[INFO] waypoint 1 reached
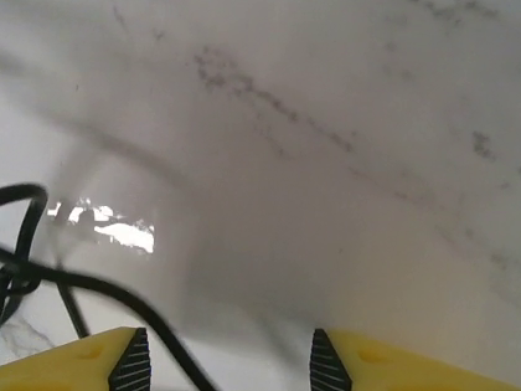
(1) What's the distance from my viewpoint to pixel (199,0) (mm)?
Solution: 78
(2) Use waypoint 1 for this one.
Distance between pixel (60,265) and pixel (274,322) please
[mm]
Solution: 47
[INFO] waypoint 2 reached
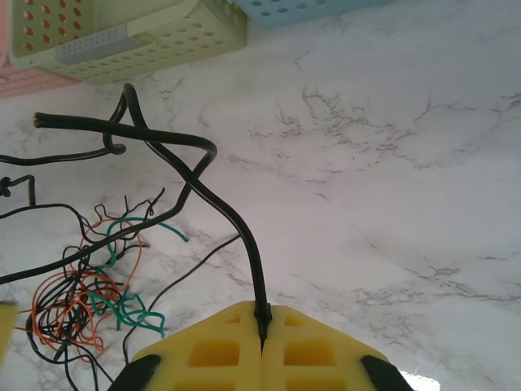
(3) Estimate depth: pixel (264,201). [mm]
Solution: 272
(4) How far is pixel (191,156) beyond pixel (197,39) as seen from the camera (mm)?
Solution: 44
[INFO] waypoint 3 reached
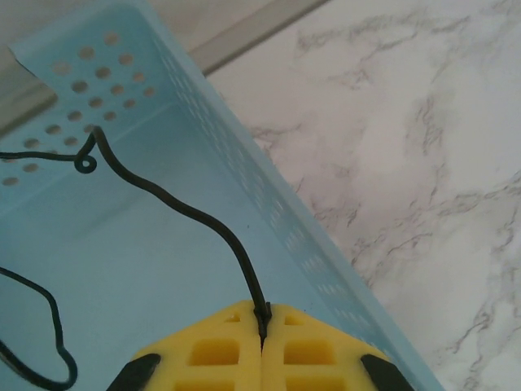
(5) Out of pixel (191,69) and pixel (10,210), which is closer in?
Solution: pixel (191,69)
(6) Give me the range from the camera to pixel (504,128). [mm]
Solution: 212
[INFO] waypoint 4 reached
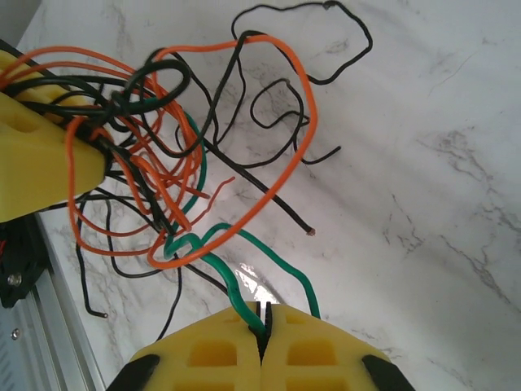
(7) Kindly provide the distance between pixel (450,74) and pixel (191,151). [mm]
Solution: 127
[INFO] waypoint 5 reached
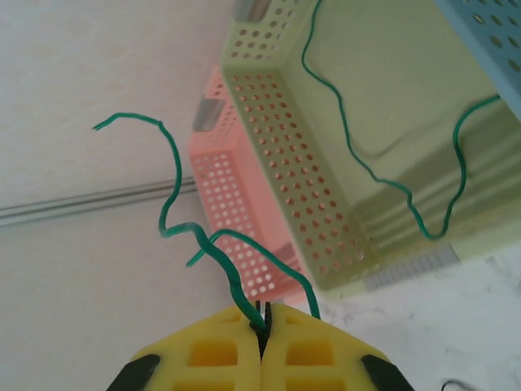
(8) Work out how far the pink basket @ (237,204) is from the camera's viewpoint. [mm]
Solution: 544
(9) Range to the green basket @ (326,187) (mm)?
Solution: 348
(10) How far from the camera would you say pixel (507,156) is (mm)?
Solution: 213
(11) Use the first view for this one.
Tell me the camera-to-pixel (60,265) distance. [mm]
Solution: 102
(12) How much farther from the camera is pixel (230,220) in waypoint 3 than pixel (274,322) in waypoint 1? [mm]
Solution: 109
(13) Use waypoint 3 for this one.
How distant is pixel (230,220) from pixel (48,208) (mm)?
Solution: 119
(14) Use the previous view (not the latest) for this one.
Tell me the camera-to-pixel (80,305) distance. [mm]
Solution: 260
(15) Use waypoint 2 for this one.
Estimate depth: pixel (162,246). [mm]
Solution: 316
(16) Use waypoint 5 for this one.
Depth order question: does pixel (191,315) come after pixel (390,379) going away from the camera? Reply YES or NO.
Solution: YES
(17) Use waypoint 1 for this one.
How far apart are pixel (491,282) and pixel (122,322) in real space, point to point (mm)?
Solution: 72
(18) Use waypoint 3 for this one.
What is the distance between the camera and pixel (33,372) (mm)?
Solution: 190
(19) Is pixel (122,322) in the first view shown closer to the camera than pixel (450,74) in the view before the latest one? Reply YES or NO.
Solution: YES
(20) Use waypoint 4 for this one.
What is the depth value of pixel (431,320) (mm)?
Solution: 135
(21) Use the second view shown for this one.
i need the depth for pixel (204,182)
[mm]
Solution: 297
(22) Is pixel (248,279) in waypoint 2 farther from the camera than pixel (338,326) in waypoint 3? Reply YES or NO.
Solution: YES
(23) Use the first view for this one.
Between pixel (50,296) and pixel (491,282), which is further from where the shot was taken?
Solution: pixel (50,296)
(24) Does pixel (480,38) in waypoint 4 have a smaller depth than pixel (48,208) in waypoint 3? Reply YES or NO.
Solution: YES
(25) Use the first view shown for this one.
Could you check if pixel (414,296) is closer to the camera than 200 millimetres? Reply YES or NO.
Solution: YES
